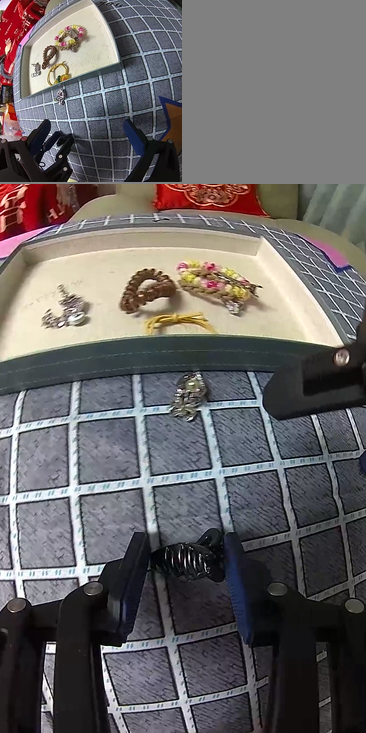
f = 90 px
> Kindly provide the distance between the silver brooch at pixel (60, 97) and the grey jewelry tray at pixel (111, 33). Report lengths in cm.
15.0 cm
> Kindly provide the distance between the spot at pixel (143, 120) and the sunflower at pixel (65, 77). Report lengths in cm.
15.7 cm
> Kindly provide the distance between the spot at pixel (19, 75) and the spot at pixel (118, 140). Report lengths in cm.
33.9 cm
> Kindly provide the distance between the spot at pixel (29, 101) and the spot at pixel (75, 103). Report lengths in cm.
19.9 cm
> Kindly provide the distance between the spot at pixel (67, 65) and the spot at pixel (47, 164). Report lengths in cm.
39.2 cm
> So how far away from us is the grey jewelry tray at pixel (111, 33) in this picture in cm?
10.1 cm
> Is the silver brooch at pixel (60, 97) nearer than 30 cm to the camera or not? Write 1 for yes and 0 for no.
1
